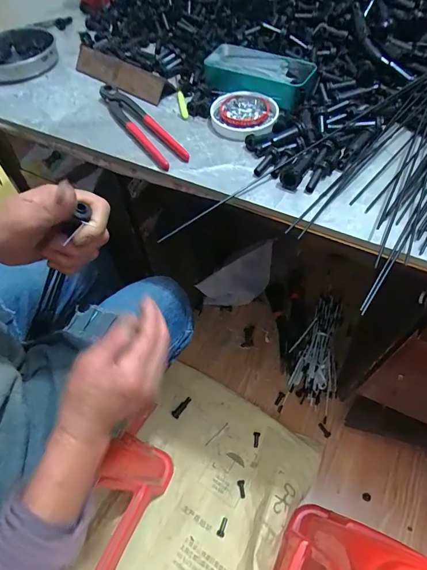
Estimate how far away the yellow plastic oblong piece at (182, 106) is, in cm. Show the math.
Edges: (179, 90), (185, 119)
Real size across the view ≈ 4.2 cm
Size in pixels = sqrt((185 - 179)^2 + (119 - 90)^2) = 30 px
Focal length ≈ 350 px
Depth = focal length * real size / size in pixels = 350 * 4.2 / 30 = 49.0 cm
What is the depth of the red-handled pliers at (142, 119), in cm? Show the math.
Edges: (106, 85), (182, 161)
Real size across the view ≈ 14.8 cm
Size in pixels = sqrt((182 - 106)^2 + (161 - 85)^2) = 107 px
Depth = focal length * real size / size in pixels = 350 * 14.8 / 107 = 48.4 cm
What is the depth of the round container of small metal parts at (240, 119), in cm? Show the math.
Edges: (210, 115), (278, 115)
Real size across the view ≈ 9.4 cm
Size in pixels = 278 - 210 = 68 px
Depth = focal length * real size / size in pixels = 350 * 9.4 / 68 = 48.4 cm
